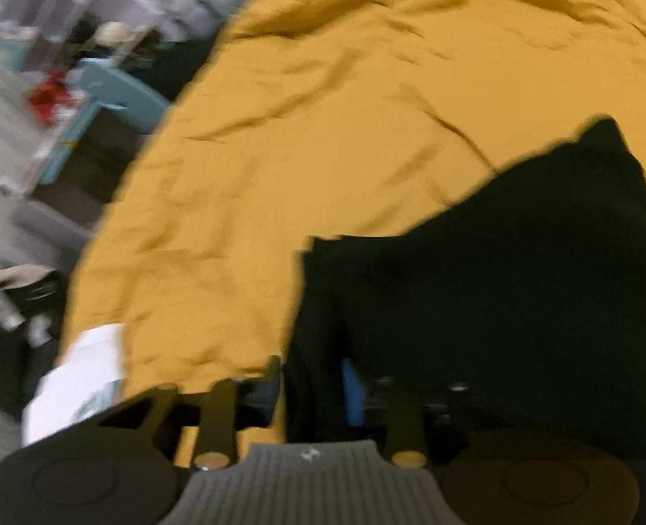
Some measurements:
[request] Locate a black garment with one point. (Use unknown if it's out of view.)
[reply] [496, 297]
